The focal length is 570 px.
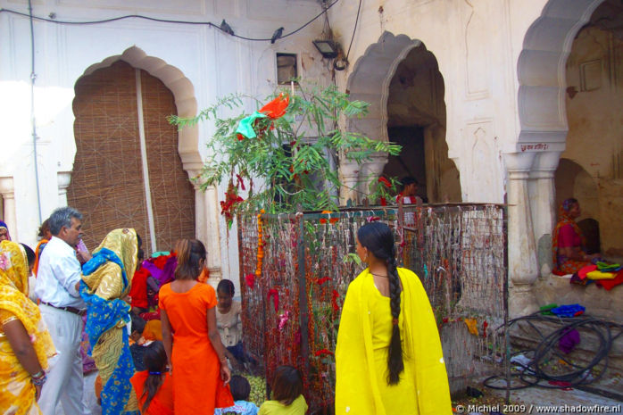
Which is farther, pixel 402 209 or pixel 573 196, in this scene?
pixel 573 196

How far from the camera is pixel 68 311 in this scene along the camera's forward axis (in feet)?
12.5

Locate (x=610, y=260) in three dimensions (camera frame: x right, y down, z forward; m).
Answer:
(3.98, 0.70, 7.55)

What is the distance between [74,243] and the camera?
393 centimetres

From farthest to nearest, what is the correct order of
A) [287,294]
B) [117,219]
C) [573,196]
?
[573,196], [117,219], [287,294]

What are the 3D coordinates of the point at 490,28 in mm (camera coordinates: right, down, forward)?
(1837, -1841, 5824)

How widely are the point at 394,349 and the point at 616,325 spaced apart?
338cm

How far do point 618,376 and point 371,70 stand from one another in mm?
4903

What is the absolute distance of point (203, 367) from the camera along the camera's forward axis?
337 cm

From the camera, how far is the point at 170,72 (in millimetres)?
7258

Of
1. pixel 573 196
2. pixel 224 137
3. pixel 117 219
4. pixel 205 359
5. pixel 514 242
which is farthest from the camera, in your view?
pixel 573 196

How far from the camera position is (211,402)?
3.42 m

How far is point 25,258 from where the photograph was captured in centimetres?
302

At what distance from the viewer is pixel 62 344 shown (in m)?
3.77

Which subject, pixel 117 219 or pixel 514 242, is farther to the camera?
pixel 117 219

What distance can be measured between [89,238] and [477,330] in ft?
15.6

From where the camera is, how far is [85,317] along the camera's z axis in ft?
13.3

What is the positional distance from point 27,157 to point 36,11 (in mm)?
1630

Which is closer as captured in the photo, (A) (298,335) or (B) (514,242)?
(A) (298,335)

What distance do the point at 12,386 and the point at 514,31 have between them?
5152mm

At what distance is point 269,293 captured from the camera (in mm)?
4137

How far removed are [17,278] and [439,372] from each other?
2179mm

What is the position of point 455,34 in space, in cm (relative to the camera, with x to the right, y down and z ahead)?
(158, -189, 621)
